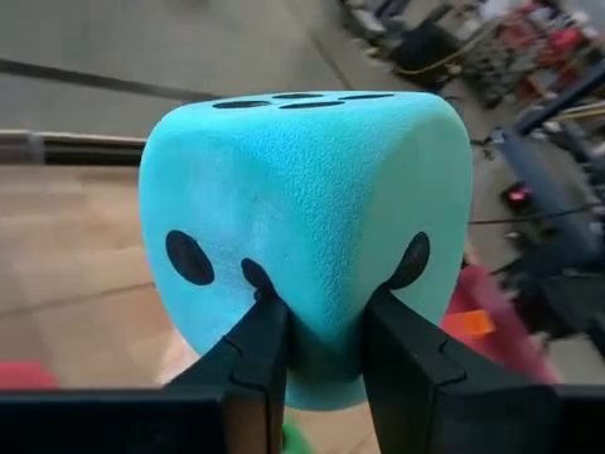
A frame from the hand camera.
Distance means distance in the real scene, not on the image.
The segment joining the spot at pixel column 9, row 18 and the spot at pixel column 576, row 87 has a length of 2.1 m.
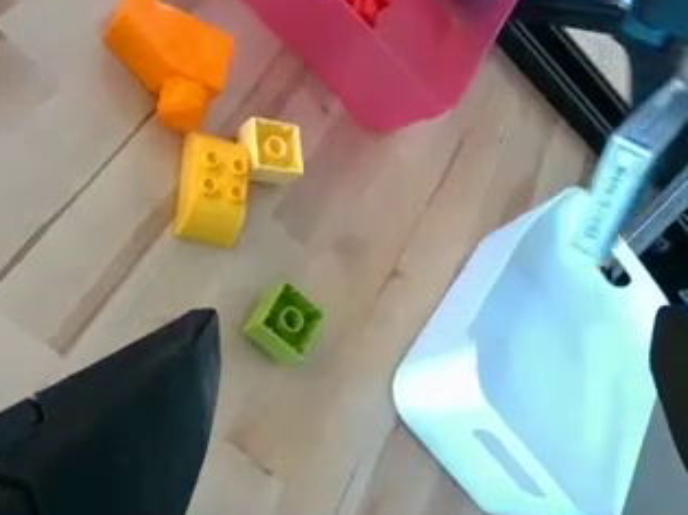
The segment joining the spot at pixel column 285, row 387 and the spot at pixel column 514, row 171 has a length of 0.3 m.
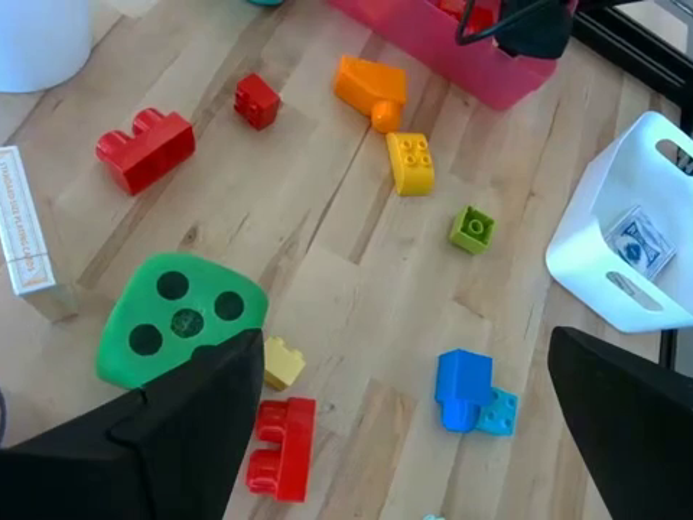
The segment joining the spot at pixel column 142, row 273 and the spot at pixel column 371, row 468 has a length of 0.2 m.
